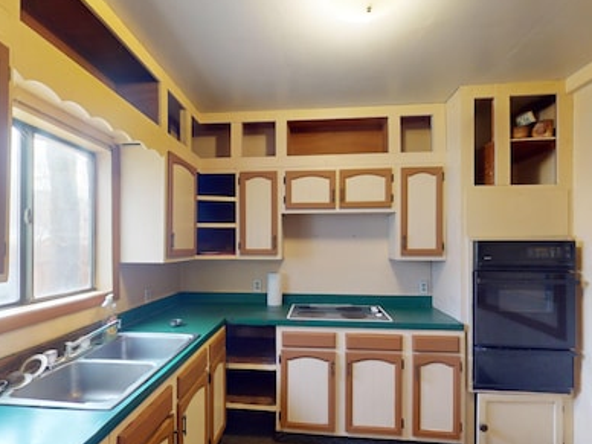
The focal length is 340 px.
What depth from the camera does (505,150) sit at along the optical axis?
2.26 meters

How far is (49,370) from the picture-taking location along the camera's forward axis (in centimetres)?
130

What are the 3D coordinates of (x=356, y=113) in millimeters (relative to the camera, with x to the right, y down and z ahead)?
(448, -809, 2609)

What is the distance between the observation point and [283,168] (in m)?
2.61

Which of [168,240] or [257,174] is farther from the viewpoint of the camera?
[257,174]

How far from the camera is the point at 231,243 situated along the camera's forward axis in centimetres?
274

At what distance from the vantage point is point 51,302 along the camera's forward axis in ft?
5.06

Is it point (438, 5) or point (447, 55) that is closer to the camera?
point (438, 5)

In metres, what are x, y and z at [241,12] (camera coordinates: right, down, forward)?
(-0.25, -0.92, 1.54)

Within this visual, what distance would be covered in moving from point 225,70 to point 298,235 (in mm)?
1377

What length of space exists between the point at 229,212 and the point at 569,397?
2.62m

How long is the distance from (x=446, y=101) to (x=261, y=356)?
2300 millimetres

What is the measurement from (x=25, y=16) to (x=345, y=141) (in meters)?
2.07

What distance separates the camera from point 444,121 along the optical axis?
8.33 ft

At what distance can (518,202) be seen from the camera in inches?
86.6

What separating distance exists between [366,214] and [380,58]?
1202 millimetres

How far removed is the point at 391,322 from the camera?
2198 mm

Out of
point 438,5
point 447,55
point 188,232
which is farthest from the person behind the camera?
point 188,232

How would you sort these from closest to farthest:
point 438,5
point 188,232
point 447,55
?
point 438,5 → point 447,55 → point 188,232

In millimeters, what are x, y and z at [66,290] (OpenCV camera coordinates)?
(-1229, 371, 1735)

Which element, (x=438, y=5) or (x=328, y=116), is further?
(x=328, y=116)

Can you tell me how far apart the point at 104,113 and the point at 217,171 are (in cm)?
129

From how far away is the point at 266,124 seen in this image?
9.31 ft
